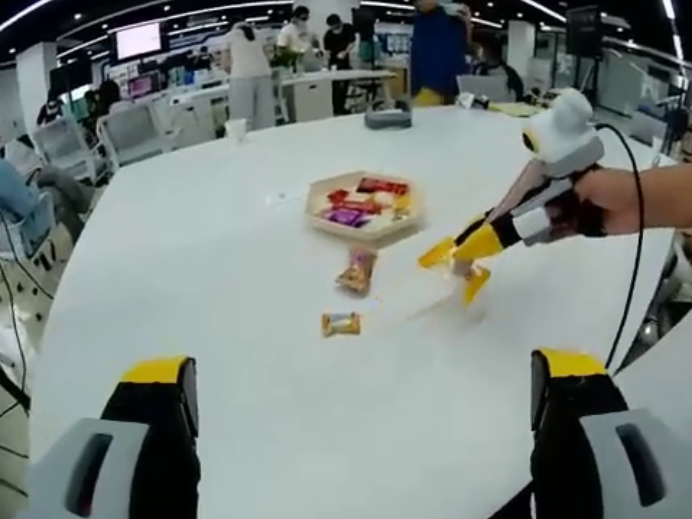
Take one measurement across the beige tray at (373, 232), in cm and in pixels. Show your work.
Real size ≈ 20.5 cm
Opposite edges: (308, 197), (422, 216)
Size in the image = sqrt((422 - 308)^2 + (216 - 197)^2) = 116 px
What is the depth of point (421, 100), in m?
1.645
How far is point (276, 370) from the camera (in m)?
0.273
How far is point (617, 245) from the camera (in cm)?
41.5
